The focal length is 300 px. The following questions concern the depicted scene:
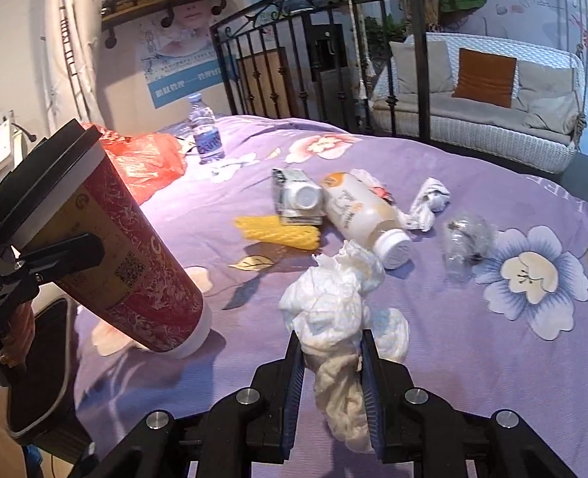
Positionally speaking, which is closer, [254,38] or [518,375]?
[518,375]

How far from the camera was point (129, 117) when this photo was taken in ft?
4.448

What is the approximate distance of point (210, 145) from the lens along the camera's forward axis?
0.736 meters

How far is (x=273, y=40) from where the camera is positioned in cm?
116.1

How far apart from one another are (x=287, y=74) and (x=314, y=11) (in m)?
0.363

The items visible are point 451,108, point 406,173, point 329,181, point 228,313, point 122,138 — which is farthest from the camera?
point 451,108

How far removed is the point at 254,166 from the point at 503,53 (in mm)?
1620

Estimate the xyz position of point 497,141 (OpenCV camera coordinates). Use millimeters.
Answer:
(850, -447, 1032)

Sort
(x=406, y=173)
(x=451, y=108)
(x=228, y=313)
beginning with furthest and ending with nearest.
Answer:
(x=451, y=108)
(x=406, y=173)
(x=228, y=313)

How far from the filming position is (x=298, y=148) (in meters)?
0.592

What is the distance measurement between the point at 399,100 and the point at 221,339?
156.6 cm

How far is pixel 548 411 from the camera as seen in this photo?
0.406ft

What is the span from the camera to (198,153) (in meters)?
0.759

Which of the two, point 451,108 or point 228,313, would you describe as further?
point 451,108

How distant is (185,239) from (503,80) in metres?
1.747

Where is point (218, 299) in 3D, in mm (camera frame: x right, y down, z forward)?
(-79, 61, 304)

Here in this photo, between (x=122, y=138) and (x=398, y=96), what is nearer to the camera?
(x=122, y=138)

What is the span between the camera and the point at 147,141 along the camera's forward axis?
656 millimetres

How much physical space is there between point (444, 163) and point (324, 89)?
1.350 m

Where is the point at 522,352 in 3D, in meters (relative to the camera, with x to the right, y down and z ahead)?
(0.174, 0.085, 0.171)

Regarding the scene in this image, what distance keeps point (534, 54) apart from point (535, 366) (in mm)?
1784

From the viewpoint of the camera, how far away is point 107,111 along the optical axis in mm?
1260

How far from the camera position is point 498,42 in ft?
3.765
